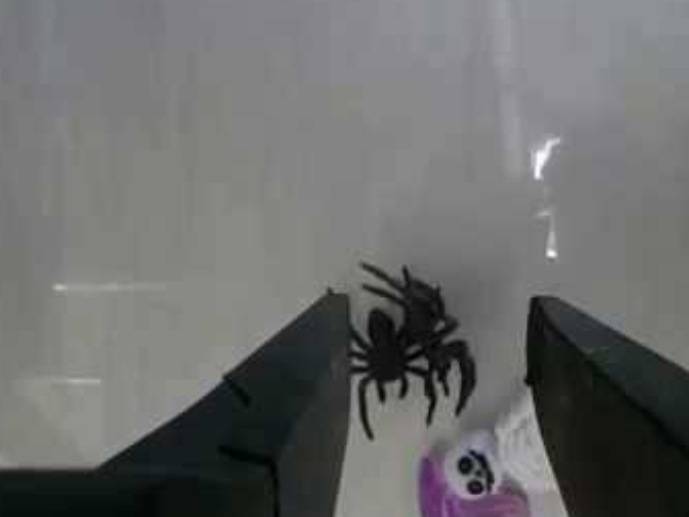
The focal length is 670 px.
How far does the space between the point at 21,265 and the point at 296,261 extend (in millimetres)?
84

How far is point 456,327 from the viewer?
14.1cm

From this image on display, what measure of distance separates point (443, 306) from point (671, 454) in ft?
0.26

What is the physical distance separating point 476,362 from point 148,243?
8.6cm

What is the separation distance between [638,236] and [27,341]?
0.16 metres

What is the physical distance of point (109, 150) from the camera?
17.3 cm

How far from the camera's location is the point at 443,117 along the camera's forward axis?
0.451 ft

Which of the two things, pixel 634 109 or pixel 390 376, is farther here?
pixel 390 376

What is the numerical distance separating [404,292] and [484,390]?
2.7 centimetres

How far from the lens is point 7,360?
0.638 feet

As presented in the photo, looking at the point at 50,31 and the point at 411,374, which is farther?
the point at 50,31

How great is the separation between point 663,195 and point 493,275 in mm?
37

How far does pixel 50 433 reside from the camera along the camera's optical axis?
191mm

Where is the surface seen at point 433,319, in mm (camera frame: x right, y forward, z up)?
(19, 143, -13)

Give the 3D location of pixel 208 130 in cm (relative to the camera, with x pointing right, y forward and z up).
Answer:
(-3.2, 16.0, 3.1)

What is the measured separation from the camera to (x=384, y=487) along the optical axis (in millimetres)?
152

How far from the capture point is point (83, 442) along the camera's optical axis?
0.612 ft

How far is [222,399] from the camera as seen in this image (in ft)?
0.24

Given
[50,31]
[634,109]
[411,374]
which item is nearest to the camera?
[634,109]

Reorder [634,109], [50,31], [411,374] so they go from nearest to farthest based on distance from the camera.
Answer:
[634,109] → [411,374] → [50,31]

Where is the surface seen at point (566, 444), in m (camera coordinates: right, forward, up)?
(0.030, 0.090, -0.025)

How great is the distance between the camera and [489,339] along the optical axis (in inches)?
5.47

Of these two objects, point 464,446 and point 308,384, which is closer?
point 308,384
